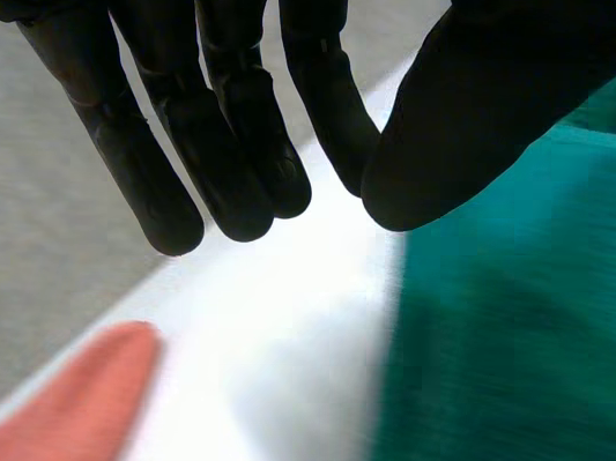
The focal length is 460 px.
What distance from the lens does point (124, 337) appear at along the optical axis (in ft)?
1.110

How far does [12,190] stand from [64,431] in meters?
0.369

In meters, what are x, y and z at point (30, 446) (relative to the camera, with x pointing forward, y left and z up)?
(0.293, 0.186, -0.145)

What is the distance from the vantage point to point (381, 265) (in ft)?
0.889

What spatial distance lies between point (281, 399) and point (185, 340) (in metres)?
0.132

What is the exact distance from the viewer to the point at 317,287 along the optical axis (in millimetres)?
287

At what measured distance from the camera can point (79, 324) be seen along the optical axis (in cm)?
57.6

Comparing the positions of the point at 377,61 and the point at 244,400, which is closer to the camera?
the point at 244,400

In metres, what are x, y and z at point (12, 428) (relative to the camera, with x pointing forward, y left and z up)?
(0.333, 0.226, -0.151)

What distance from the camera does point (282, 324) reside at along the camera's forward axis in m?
0.274

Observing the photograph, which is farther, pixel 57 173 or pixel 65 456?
pixel 57 173

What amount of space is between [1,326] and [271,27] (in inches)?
21.74

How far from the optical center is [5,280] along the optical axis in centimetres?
53.5

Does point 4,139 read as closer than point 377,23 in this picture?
Yes

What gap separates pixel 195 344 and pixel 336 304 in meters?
0.115

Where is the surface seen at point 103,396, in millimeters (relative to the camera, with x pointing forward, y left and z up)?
(294, 136, -111)

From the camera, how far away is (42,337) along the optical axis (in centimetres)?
55.7

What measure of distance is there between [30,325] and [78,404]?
314 mm

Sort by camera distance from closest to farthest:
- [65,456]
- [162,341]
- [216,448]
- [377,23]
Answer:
[216,448] < [65,456] < [162,341] < [377,23]

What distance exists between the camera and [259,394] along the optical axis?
0.233m

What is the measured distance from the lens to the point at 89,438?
0.259 metres

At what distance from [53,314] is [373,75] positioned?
24.35 inches

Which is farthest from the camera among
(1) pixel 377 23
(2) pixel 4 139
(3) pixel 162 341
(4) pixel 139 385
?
(1) pixel 377 23
